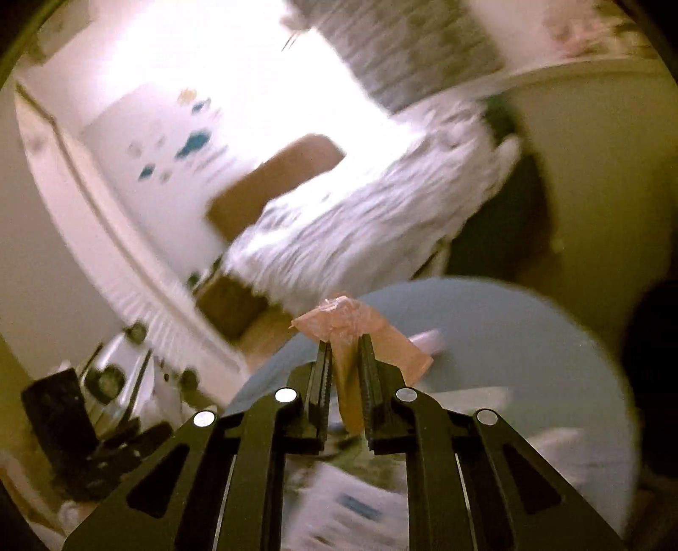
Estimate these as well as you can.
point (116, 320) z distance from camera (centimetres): 57.1
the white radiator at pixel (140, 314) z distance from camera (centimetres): 86.3
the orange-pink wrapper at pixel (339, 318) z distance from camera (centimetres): 14.4
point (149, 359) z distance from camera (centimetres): 63.0
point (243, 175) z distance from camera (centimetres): 227.0
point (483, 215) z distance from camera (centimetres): 72.8
